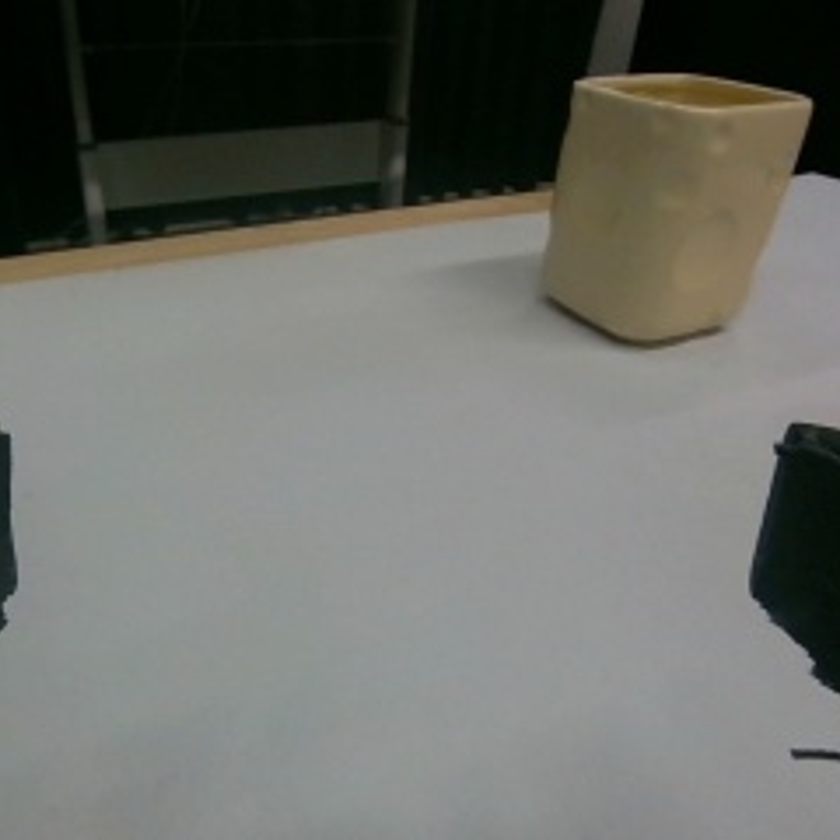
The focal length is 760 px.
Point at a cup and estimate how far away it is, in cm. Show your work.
Position in the image: (680, 152)
Edge pixels: (557, 186), (770, 229)
Size in pixels = sqrt((770 - 557)^2 + (229 - 186)^2) = 217 px
Actual size: about 9.8 cm
Depth = focal length * actual size / size in pixels = 760 * 9.8 / 217 = 34.3 cm
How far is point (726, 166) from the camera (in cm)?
32.0
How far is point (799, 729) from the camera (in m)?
0.193
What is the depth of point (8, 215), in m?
1.617
